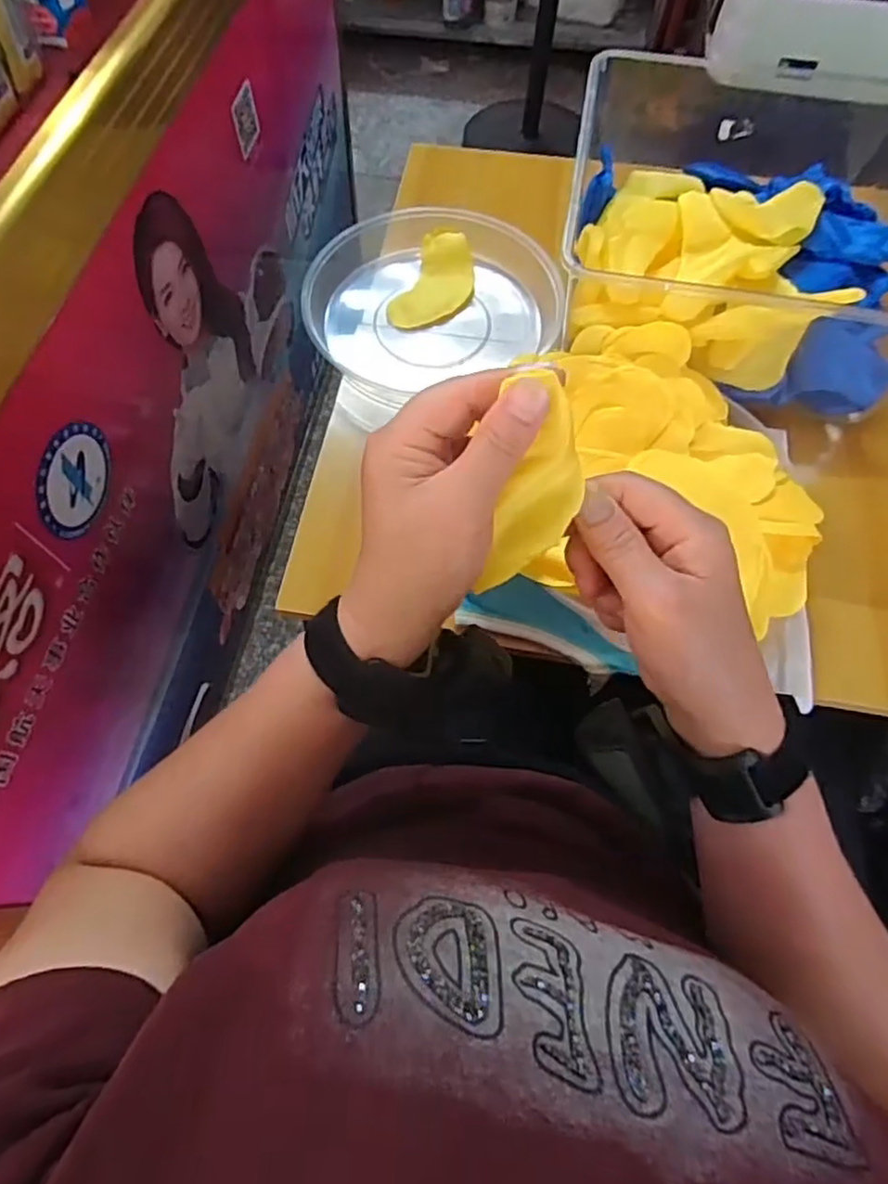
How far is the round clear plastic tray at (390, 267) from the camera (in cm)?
64.9
